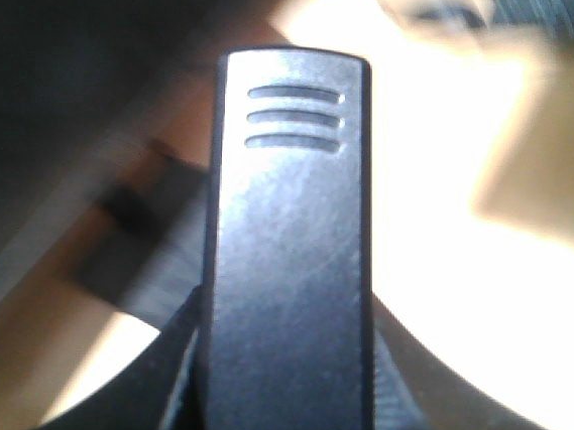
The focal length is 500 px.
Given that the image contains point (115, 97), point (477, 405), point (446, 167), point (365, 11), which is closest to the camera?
point (477, 405)

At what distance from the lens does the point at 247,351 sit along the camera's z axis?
0.082 metres

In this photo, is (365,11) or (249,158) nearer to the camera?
(249,158)

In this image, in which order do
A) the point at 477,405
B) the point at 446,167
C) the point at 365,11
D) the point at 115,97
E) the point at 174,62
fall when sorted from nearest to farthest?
the point at 477,405
the point at 115,97
the point at 174,62
the point at 446,167
the point at 365,11

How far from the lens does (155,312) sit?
48.0 cm

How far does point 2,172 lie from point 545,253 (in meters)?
0.391

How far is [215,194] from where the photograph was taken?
0.091m

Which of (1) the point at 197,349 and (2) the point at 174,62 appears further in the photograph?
(2) the point at 174,62

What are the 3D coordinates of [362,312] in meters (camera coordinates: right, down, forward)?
(0.013, 0.016, 0.086)

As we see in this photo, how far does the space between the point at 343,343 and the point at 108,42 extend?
33.6cm

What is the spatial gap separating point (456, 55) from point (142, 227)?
38.8 cm

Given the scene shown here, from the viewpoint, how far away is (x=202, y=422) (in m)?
0.067

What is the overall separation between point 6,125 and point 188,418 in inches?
11.81

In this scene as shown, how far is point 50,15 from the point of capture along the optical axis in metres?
0.318

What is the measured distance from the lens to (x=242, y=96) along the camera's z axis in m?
0.097

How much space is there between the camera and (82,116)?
35.1 centimetres

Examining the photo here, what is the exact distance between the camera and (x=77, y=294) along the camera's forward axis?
525 millimetres

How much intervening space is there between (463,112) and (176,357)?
0.474 m

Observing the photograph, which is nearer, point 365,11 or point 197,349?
point 197,349

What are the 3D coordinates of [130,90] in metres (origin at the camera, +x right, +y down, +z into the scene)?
(-0.119, -0.095, 0.378)

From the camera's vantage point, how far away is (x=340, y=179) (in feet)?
0.302

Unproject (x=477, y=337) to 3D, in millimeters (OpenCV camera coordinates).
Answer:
(139, 90, 378)

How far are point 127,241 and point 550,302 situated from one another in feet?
1.309
